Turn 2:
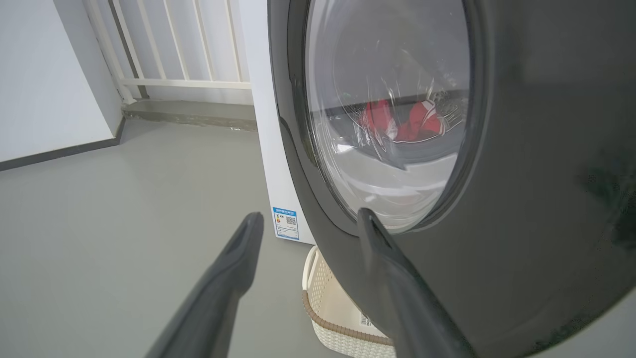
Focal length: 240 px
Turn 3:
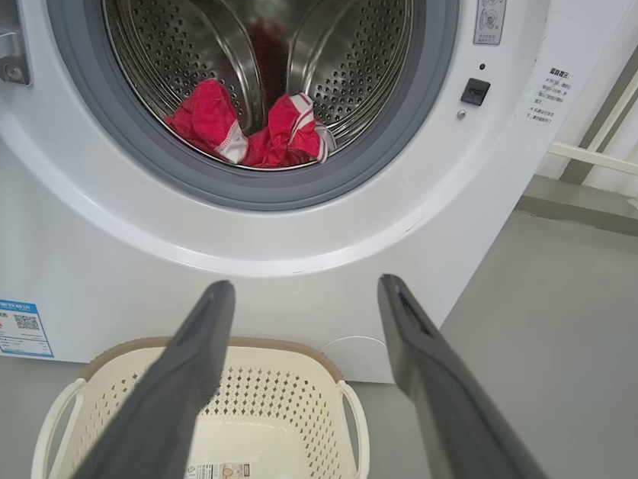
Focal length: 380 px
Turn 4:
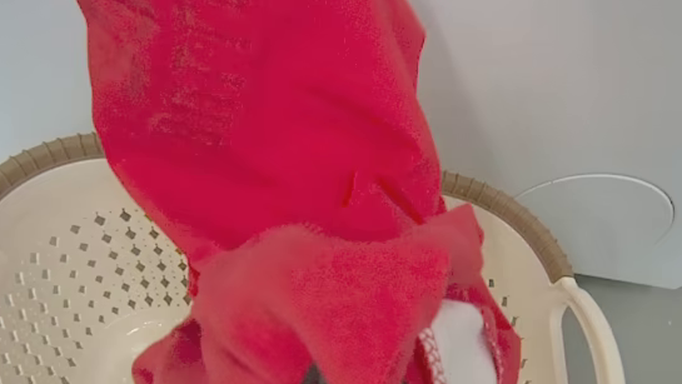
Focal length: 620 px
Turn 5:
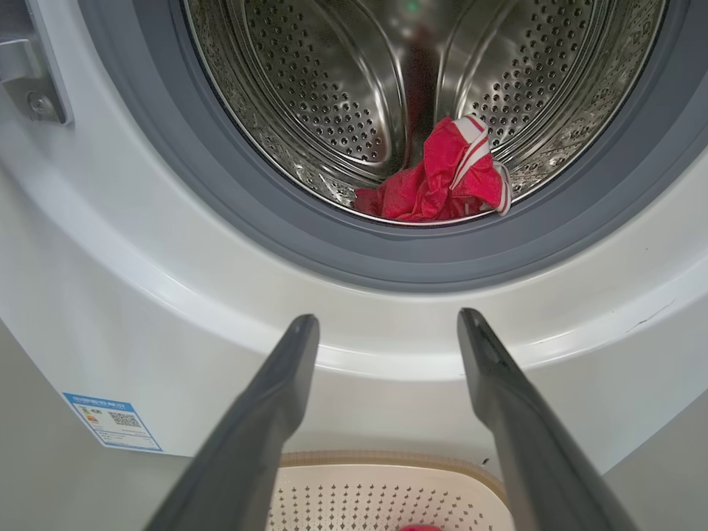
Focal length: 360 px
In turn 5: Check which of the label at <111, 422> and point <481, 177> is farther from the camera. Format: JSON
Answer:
{"result": "label at <111, 422>"}
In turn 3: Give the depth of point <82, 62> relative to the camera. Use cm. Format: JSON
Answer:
{"result_cm": 29.3}
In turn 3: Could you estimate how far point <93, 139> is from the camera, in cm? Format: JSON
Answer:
{"result_cm": 33.3}
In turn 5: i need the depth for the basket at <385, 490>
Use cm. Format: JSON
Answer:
{"result_cm": 34.6}
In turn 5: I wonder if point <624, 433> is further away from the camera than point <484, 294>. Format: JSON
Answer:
{"result": true}
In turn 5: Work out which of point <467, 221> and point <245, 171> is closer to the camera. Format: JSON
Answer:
{"result": "point <245, 171>"}
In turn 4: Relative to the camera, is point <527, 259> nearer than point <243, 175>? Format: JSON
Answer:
{"result": false}
